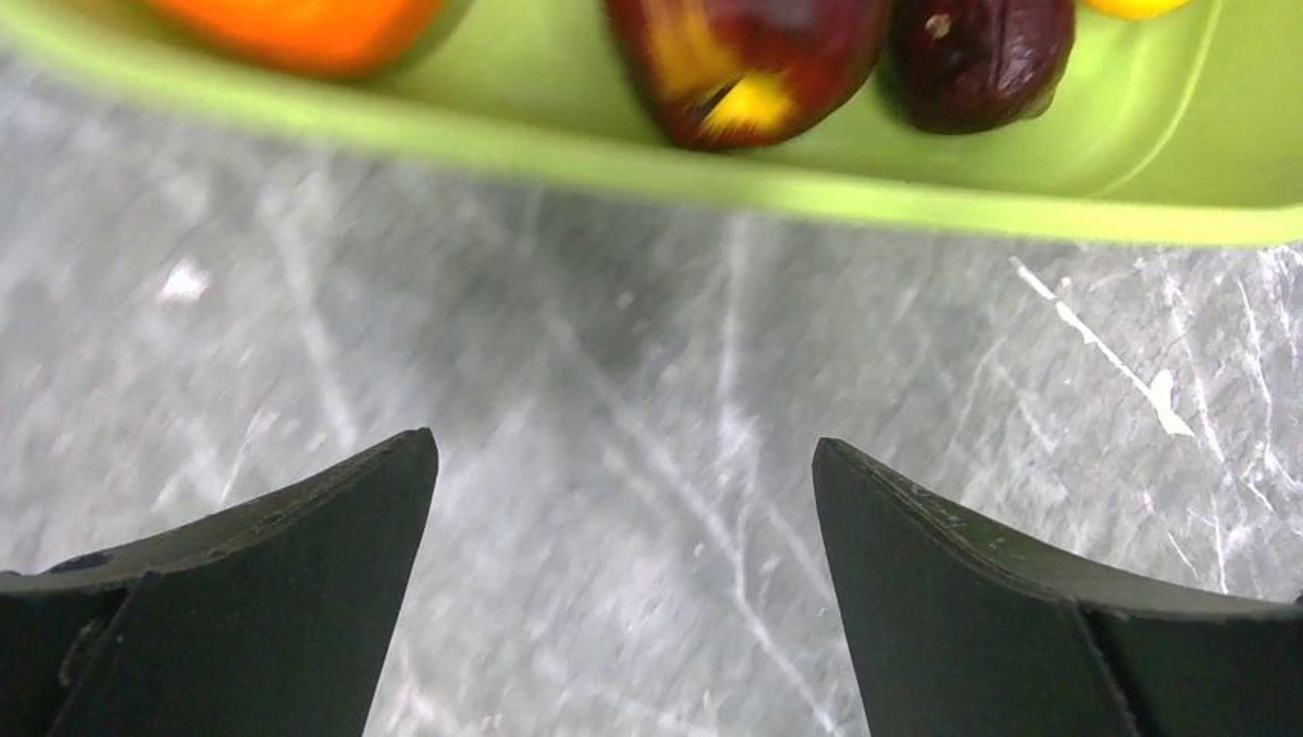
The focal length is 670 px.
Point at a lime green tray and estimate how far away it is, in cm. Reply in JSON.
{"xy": [1160, 154], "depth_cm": 20.7}
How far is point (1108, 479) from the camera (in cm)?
26.8
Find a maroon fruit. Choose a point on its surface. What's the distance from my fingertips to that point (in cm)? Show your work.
Where the fingertips would meet: pixel (622, 450), depth ≈ 14.9 cm
Maroon fruit: pixel (979, 52), depth ≈ 17.8 cm
Forward = object depth - fingertip depth = 17.8 - 14.9 = 2.9 cm
Right of the fingertips ≈ 9.5 cm
Down from the fingertips ≈ -10.4 cm
Total distance = √(forward² + right² + down²) = √(2.9² + 9.5² + (-10.4)²) = 14.4 cm
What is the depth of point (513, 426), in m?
0.226
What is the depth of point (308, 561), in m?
0.095
